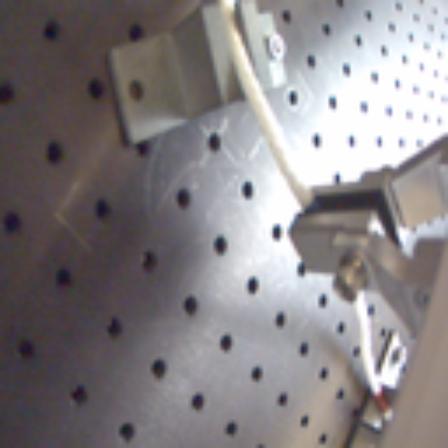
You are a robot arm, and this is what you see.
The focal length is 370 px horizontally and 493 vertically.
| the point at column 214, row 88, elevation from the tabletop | 2.5 cm. |
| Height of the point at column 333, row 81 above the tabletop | 0.0 cm. |
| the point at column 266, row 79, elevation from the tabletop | 2.8 cm. |
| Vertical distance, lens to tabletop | 13.4 cm. |
